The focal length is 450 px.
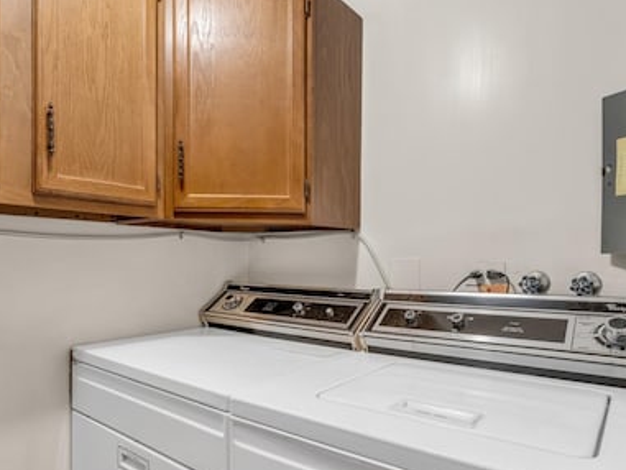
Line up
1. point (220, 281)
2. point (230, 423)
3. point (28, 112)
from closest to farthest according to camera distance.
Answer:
1. point (230, 423)
2. point (28, 112)
3. point (220, 281)

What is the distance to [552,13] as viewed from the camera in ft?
4.89

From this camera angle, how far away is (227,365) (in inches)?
50.7

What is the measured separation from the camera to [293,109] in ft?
5.23

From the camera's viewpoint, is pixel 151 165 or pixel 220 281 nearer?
pixel 151 165

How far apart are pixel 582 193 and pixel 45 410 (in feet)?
6.19

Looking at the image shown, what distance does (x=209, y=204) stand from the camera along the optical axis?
1566mm

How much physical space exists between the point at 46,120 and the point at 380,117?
118 centimetres

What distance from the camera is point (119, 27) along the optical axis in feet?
4.69

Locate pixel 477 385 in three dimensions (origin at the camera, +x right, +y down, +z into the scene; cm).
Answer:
(40, 37, 110)

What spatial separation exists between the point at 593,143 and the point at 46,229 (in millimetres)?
1788

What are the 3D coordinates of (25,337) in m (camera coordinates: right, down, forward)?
(-0.96, 0.35, 1.46)

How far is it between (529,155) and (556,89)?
207 millimetres

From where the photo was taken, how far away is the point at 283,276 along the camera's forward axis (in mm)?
2103

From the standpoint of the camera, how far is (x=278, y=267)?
6.98ft

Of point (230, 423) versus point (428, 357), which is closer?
point (230, 423)

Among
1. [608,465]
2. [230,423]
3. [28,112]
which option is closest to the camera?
[608,465]

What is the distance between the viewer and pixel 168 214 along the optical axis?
1.54 m

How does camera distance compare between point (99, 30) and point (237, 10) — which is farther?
point (237, 10)

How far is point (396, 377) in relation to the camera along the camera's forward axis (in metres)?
1.16

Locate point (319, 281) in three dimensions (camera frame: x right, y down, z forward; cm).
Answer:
(2, 21, 198)

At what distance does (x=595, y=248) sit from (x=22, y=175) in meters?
1.63

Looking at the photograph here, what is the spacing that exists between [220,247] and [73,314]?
74 cm
